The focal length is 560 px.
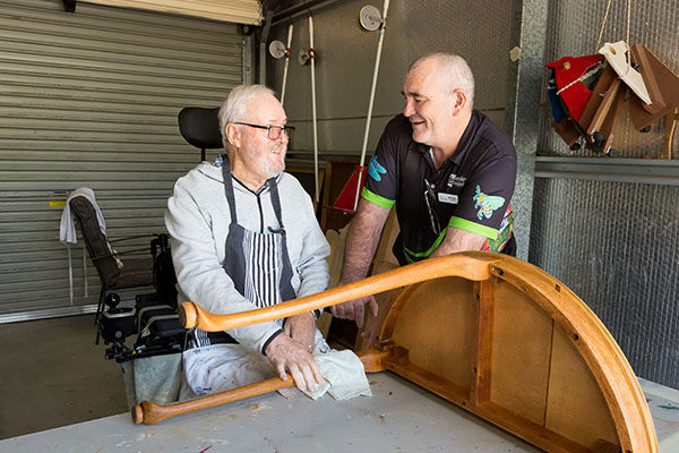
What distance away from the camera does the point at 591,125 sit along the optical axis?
235 centimetres

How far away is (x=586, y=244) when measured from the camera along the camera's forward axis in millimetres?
2699

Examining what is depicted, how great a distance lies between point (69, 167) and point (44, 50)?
1053 mm

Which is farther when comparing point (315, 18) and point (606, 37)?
point (315, 18)

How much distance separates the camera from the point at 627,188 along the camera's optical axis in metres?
2.51

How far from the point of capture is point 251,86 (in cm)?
201

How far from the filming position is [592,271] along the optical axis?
2676 mm

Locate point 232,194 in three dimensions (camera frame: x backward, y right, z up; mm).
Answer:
(-1929, -370, 112)

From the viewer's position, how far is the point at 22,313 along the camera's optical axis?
5188 mm

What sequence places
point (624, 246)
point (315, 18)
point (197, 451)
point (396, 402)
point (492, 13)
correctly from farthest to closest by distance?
point (315, 18)
point (492, 13)
point (624, 246)
point (396, 402)
point (197, 451)

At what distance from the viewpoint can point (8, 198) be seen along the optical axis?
5.02m

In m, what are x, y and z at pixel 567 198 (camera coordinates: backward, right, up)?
(-2.78, 1.14, 0.14)

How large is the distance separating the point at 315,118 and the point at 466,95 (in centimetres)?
277

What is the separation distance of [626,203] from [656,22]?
30.6 inches

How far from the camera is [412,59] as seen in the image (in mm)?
3844

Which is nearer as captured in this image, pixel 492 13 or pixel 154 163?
pixel 492 13

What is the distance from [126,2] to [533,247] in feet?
12.8

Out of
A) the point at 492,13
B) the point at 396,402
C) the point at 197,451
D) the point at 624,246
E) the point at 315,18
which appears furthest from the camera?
the point at 315,18

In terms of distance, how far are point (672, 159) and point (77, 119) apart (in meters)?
4.87

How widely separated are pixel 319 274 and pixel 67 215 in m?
3.40

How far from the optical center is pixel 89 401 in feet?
11.6

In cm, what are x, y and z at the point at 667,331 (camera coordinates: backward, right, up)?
(-238, 140, -45)

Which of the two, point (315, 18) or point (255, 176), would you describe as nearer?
point (255, 176)
